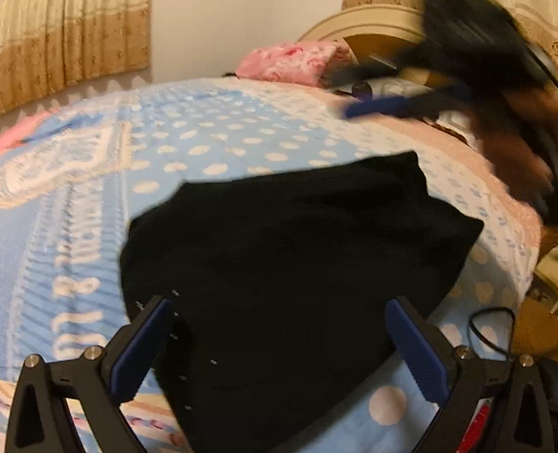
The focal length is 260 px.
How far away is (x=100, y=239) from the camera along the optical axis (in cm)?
19.3

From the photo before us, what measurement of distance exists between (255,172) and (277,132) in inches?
7.03

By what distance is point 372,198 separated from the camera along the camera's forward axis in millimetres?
196

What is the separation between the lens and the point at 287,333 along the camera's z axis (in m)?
0.122

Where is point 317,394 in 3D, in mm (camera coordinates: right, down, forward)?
(19, 81, 103)

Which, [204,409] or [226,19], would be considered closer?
[204,409]

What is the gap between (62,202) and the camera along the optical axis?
0.230 metres

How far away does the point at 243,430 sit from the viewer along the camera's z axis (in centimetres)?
8.7

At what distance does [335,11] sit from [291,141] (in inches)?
59.40

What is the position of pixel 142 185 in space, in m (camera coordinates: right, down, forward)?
(-0.163, -0.048, 0.272)

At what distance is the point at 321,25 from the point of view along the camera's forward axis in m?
1.279

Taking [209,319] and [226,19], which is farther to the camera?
[226,19]

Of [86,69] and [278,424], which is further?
[86,69]

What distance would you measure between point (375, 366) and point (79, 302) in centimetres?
20.0

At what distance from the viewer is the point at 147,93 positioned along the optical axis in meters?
0.848

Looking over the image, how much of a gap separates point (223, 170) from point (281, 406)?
0.268 m

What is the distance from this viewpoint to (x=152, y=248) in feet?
0.484

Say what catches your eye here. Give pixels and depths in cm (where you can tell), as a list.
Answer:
- blue bedspread (209, 136): 39.5 cm
- cream headboard (369, 20): 100.0 cm
- black pants (285, 272)
